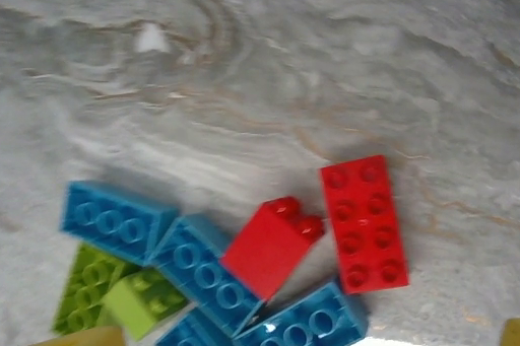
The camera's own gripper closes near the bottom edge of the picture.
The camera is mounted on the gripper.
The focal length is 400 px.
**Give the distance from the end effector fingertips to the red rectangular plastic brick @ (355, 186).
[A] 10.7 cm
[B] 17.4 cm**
A

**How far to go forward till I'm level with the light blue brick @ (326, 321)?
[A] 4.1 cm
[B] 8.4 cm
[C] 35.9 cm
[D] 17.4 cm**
B

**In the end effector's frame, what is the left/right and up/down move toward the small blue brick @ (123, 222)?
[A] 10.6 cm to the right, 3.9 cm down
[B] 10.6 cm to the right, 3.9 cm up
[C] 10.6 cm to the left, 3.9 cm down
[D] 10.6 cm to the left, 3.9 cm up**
C

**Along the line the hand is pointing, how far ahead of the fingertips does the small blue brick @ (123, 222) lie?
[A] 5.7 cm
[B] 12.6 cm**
B

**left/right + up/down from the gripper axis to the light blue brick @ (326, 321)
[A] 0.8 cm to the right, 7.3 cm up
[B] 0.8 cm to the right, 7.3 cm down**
B

